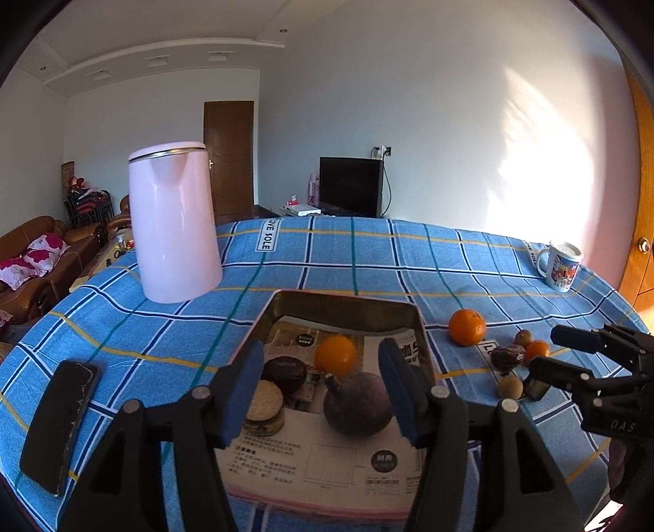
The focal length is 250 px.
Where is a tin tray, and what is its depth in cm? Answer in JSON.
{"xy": [348, 305], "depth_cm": 25.7}
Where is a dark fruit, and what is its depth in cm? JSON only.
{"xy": [284, 370], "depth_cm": 18.7}
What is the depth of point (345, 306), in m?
0.258
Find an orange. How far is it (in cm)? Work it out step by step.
Pixel: (335, 355)
Edge pixels: (314, 355), (357, 356)
Span in the image = √((357 − 314)² + (356 − 355)²) = 43 px
Actual span ≈ 3.7 cm
Distance from the camera = focal length × actual span ÷ span in the image = 250 × 3.7 ÷ 43 = 21.5 cm
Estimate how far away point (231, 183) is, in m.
3.922
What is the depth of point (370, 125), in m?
1.672
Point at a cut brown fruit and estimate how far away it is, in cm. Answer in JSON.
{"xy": [265, 407], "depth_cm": 14.8}
